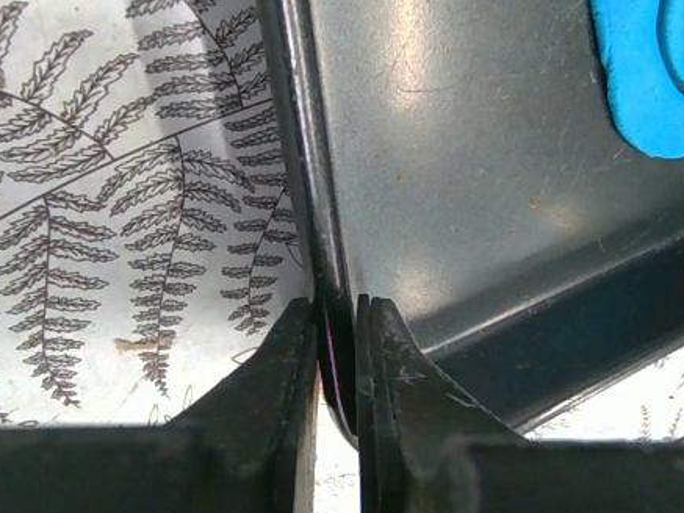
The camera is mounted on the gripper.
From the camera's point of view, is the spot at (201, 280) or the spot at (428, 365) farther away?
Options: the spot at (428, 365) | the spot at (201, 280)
the spot at (201, 280)
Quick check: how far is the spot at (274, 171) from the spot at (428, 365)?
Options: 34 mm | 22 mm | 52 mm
52 mm
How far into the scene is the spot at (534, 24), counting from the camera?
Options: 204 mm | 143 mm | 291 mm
143 mm
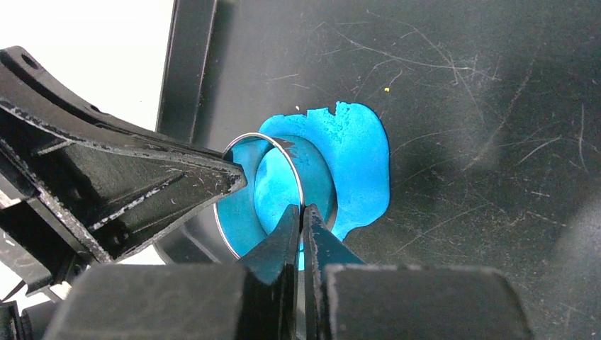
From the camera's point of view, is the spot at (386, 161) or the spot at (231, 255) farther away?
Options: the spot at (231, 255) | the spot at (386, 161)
the spot at (231, 255)
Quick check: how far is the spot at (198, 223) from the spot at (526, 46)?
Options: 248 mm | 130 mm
248 mm
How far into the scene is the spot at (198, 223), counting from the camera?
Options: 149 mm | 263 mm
263 mm
